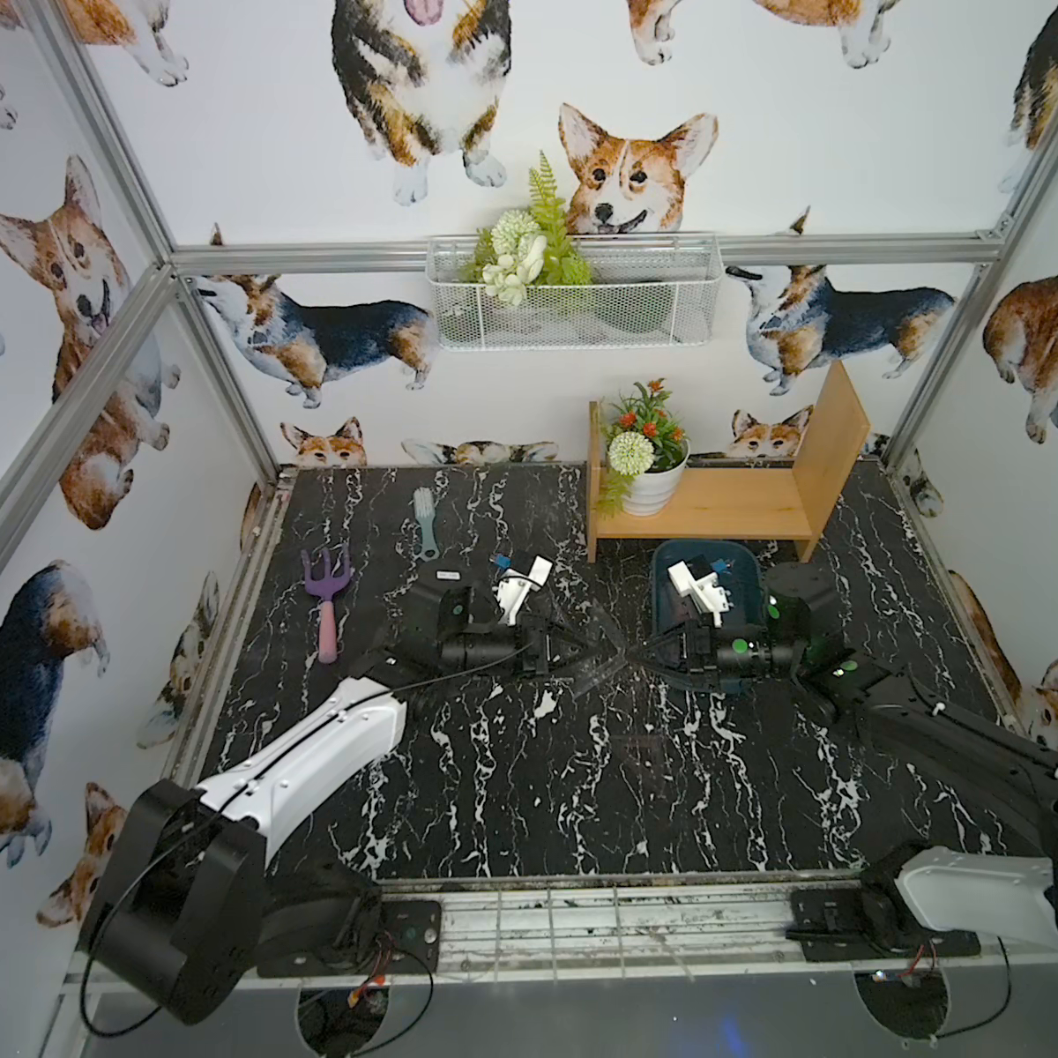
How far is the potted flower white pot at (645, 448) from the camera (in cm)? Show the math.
Edge pixels: (643, 517), (647, 380)
Real span: about 21.3 cm
Apparent span = sqrt((647 - 643)^2 + (517 - 380)^2) = 137 px
Focal length: about 660 px
Depth = focal length * real span / apparent span = 660 * 21.3 / 137 = 102.6 cm
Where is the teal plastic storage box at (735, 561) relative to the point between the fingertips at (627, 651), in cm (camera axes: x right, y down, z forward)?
19.6, -8.7, 26.8
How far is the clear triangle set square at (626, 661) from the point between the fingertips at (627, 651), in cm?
24.0
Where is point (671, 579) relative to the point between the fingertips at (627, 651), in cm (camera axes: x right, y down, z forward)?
5.4, -8.0, 2.2
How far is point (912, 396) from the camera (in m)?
1.17
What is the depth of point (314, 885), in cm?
60.3
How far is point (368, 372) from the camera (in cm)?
111.9
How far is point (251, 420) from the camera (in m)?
1.16
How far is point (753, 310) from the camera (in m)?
1.05
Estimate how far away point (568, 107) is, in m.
0.83
